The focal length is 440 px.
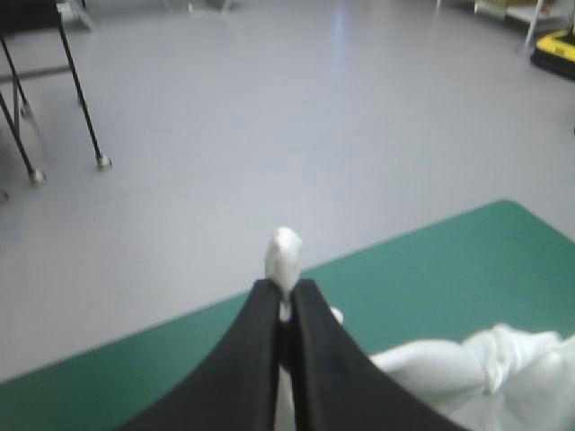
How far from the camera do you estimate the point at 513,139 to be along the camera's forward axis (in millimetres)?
2368

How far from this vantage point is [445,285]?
2.570 feet

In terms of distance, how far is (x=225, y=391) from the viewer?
6.8 centimetres

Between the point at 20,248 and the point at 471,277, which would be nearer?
the point at 471,277

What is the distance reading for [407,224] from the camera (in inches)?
70.62

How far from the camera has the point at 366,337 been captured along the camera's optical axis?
70.3 cm

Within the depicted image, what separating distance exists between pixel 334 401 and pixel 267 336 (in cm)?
2.3

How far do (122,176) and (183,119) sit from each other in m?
0.59

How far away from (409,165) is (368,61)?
1395 millimetres

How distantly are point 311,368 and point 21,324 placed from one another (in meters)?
1.70

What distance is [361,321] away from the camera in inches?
28.66

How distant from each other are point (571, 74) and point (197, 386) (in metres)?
3.67

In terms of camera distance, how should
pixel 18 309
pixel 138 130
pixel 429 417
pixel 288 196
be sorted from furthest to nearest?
pixel 138 130, pixel 288 196, pixel 18 309, pixel 429 417

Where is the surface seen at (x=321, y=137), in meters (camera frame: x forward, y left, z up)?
(2.378, -0.200, 0.299)

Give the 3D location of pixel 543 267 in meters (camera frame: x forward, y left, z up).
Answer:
(0.805, -0.464, -0.132)

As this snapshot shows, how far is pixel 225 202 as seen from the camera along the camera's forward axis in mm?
1947

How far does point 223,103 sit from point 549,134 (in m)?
1.84

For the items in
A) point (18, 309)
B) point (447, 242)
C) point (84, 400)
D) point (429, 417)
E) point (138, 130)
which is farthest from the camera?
point (138, 130)

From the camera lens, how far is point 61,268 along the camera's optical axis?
168.0 cm

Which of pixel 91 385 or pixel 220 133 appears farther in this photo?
pixel 220 133

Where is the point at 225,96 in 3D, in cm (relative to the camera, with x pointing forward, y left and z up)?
(282.3, 37.3, 61.7)

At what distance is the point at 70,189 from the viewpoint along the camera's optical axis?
208.7cm

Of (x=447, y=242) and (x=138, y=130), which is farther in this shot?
(x=138, y=130)
